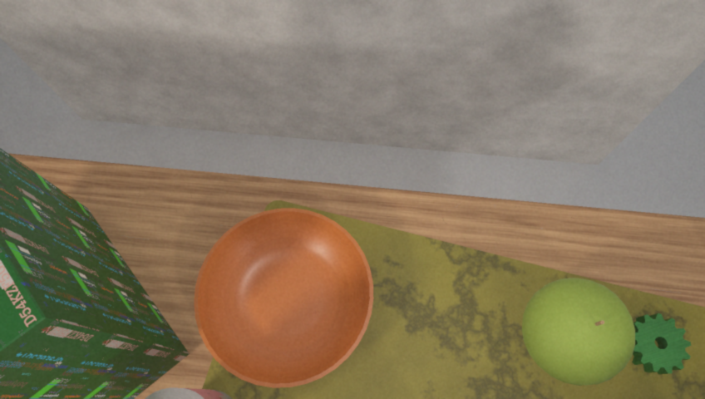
Estimate the camera's range to the bowl at (283,298). Give it in centimetres.
Answer:
44.9 cm
Compute the depth of the spot at pixel (658,371) in camera coordinates. Give it in centimetres.
Answer:
42.4 cm
What's the depth to the gear at (666,347)? Give it in centimetres.
Answer:
42.0 cm
Who's farther from the camera here, the spot at pixel (304,224) or the spot at pixel (465,125)?
Answer:
The spot at pixel (465,125)
